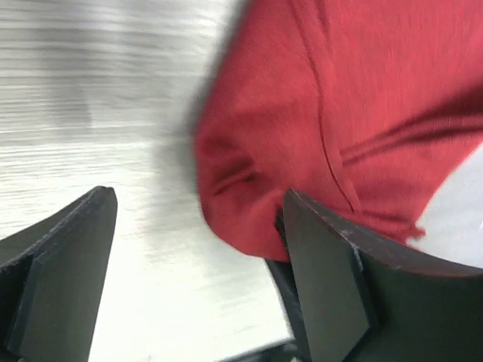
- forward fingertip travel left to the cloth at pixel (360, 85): 99 mm
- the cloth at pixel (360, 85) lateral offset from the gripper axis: 101 mm to the right
